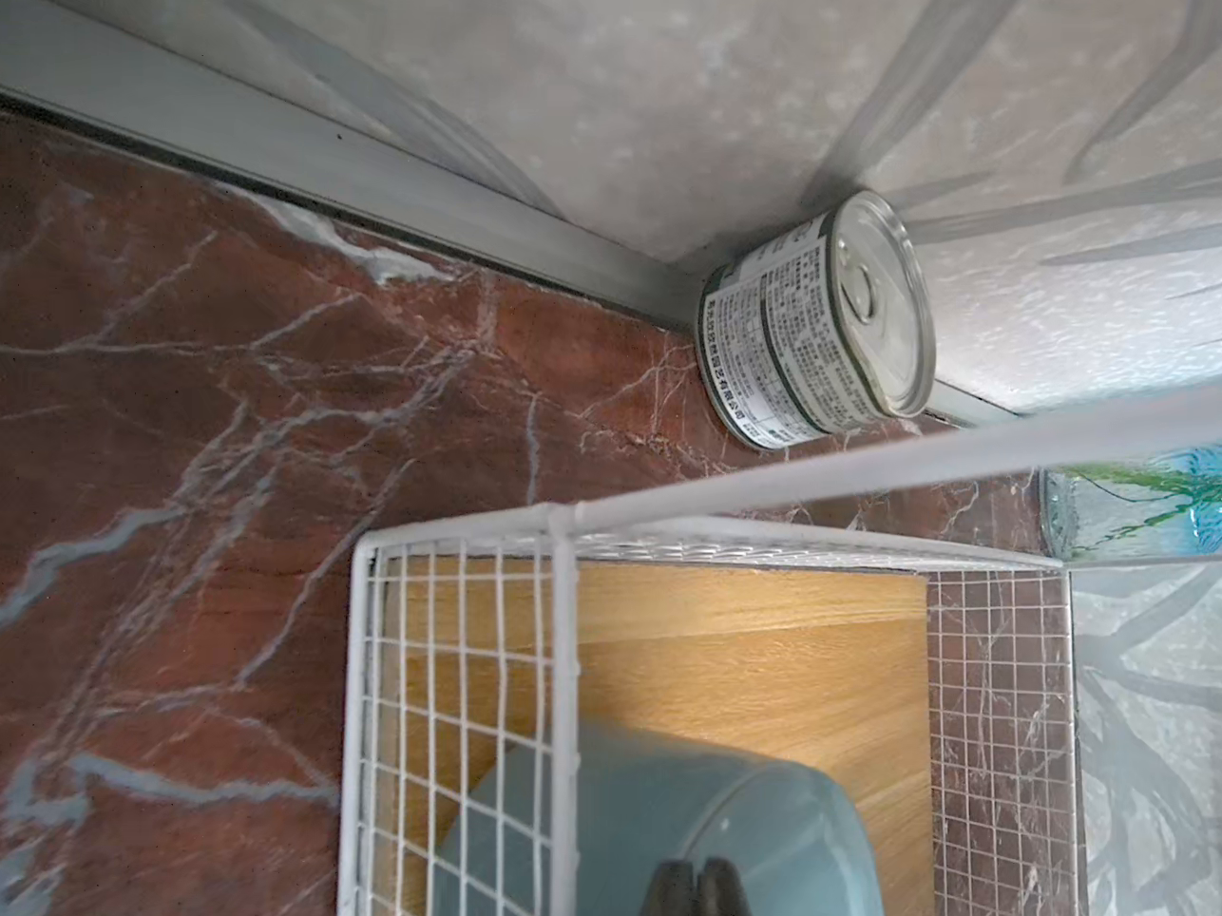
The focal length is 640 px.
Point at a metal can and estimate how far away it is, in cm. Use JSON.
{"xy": [816, 326], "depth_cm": 20.9}
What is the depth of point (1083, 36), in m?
0.165
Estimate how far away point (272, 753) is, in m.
0.138
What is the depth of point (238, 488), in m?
0.136
